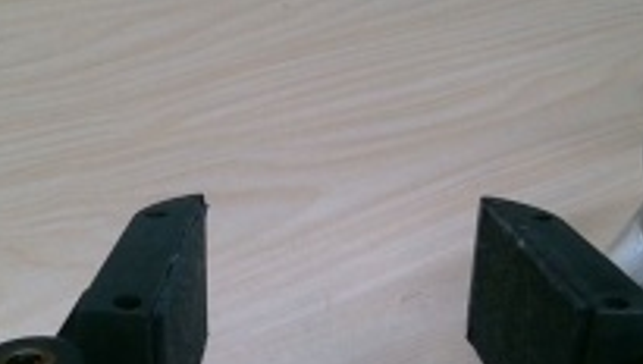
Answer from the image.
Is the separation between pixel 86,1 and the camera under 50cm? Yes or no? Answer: Yes
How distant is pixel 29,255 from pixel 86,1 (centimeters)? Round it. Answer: 16cm
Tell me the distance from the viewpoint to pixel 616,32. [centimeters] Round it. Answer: 41cm
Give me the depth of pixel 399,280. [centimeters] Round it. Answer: 26cm
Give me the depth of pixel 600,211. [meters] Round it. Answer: 0.30m
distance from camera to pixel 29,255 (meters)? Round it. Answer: 0.24m
